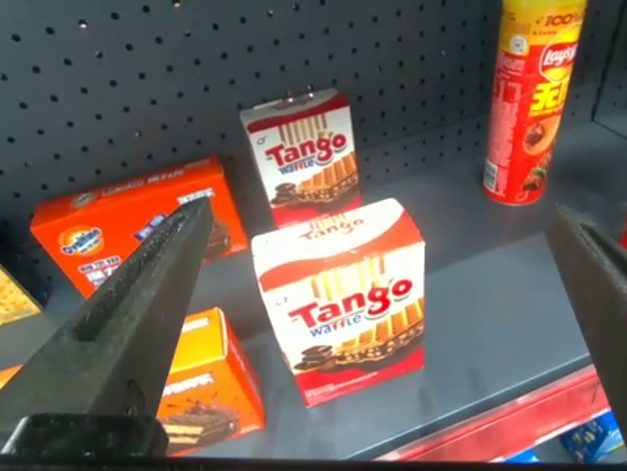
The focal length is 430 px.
- relative depth the spot at pixel x=8, y=223 wrt the spot at pixel x=561, y=253 (cm): 33.2
- the spot at pixel x=15, y=22/the spot at pixel x=571, y=168 closer to camera: spot at pixel x=15, y=22
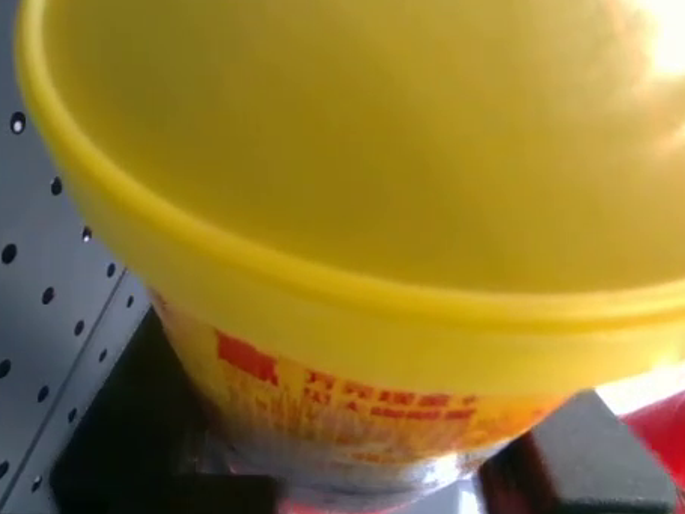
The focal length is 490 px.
- relative depth the spot at pixel x=60, y=333 wrt the spot at pixel x=38, y=183 (cm): 2.6
- the spot at pixel x=50, y=329/the spot at pixel x=24, y=151 closer to camera: spot at pixel x=24, y=151
